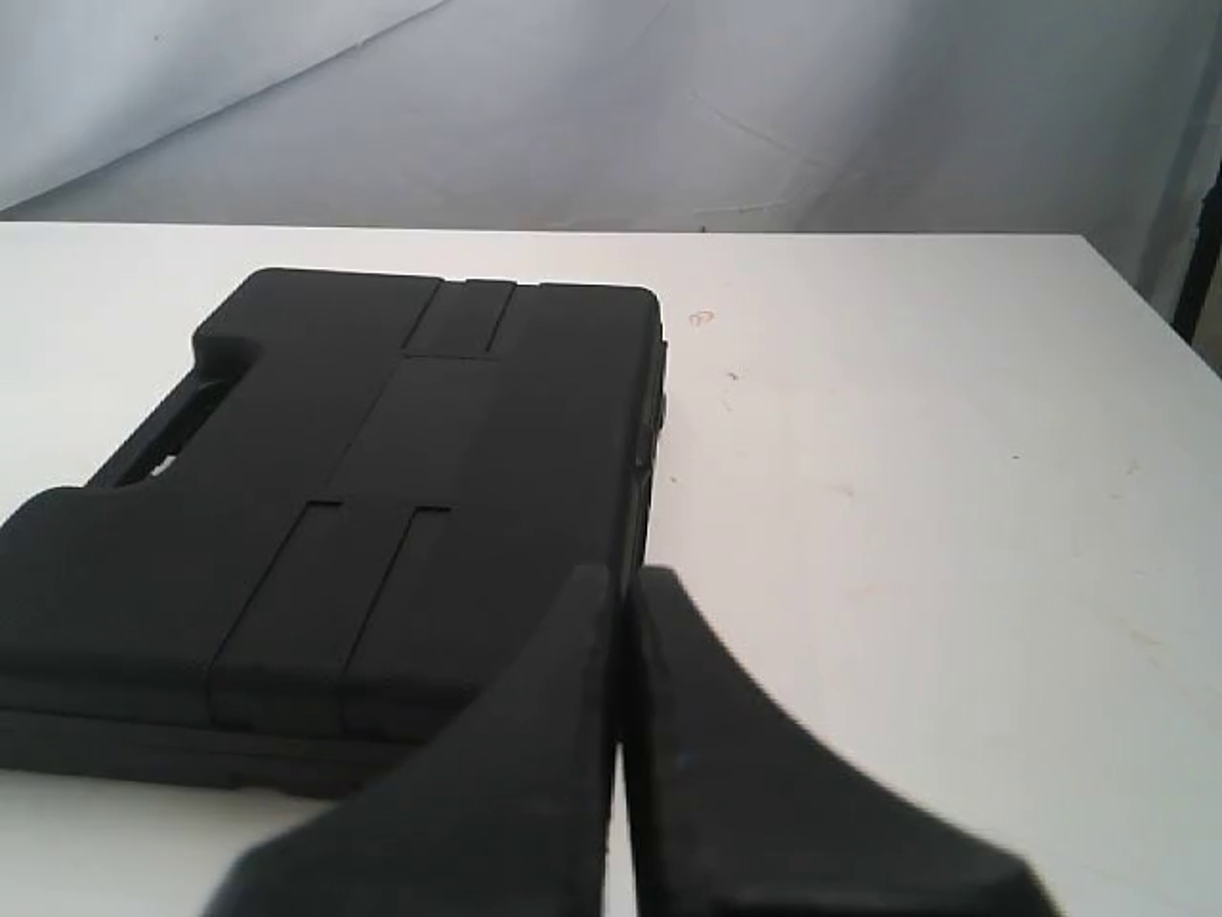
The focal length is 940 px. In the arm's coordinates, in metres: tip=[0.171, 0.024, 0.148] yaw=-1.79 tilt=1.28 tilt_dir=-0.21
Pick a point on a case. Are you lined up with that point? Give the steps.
Case: pixel (365, 518)
Going straight down, the gripper lands: below the picture
Gap right in the picture ≈ -0.085 m
Gap up in the picture ≈ 0.167 m
Picture right, in the arm's axes = (cos(yaw), sin(yaw)) = (cos(-1.79), sin(-1.79)) = (-0.217, -0.976)
Picture up, in the arm's axes = (-sin(yaw), cos(yaw)) = (0.976, -0.217)
Move = gap right · picture right + gap up · picture up = -0.085 · (-0.217, -0.976) + 0.167 · (0.976, -0.217) = (0.181, 0.047) m
Goal = tip + move = (0.171, 0.024) + (0.181, 0.047) = (0.352, 0.071) m
Distance to move = √(0.181² + 0.047²) = 0.187 m
Lined up (within 0.02 m)? 0.187 ≥ 0.02, so no
